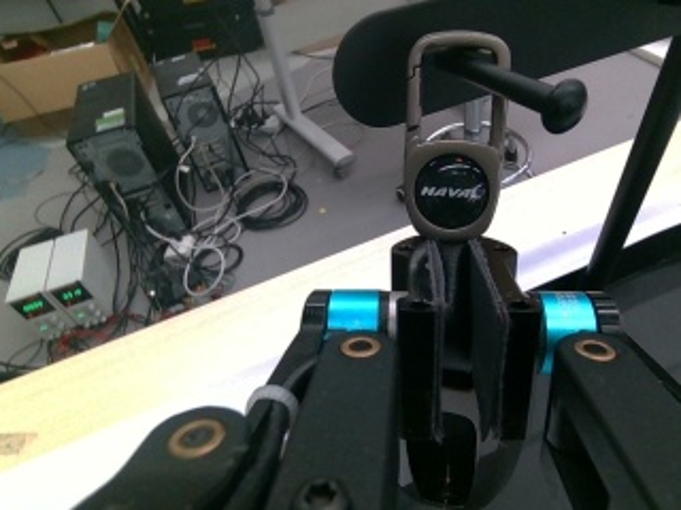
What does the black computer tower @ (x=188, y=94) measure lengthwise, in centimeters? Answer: 43.2 cm
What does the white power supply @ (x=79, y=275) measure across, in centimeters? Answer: 16.7 cm
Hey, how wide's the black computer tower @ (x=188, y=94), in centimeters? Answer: 15.1 cm
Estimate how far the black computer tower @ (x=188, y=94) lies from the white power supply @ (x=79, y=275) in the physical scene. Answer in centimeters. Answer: 57.8 cm
